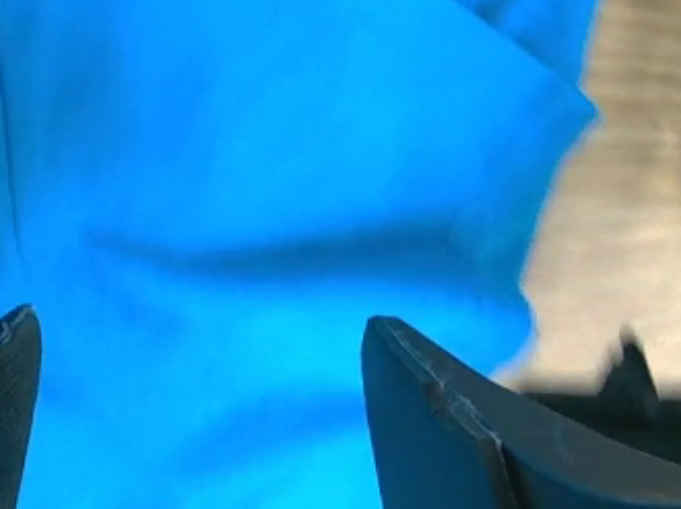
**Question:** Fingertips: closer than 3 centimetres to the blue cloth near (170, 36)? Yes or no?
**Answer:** No.

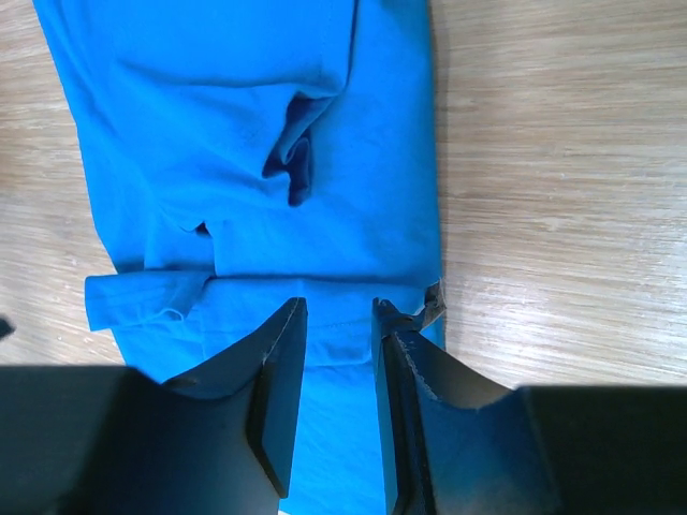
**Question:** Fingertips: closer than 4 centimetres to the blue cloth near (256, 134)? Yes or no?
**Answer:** No.

